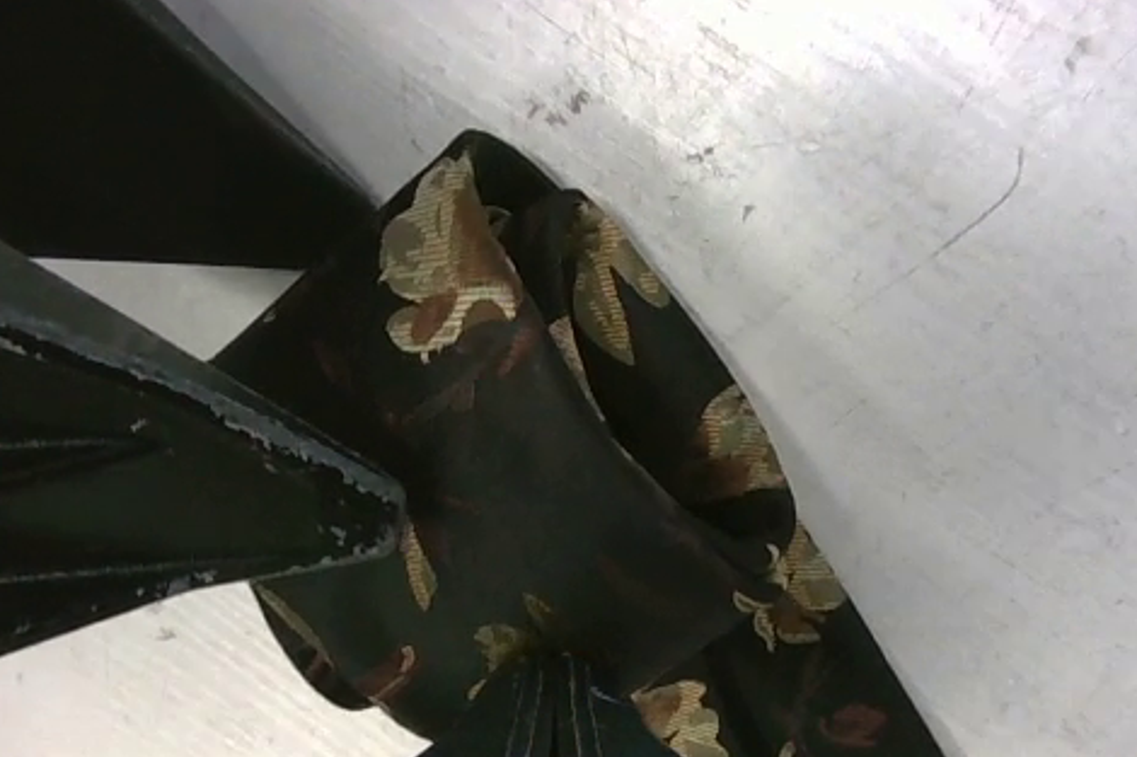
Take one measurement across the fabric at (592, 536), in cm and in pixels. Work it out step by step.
Real size ~ 8.6 cm
Edges: (317, 686), (768, 441)
Apparent size = sqrt((768 - 317)**2 + (686 - 441)**2) = 513 px
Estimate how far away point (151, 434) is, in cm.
10.4
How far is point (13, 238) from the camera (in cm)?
16.3
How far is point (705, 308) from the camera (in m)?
0.170
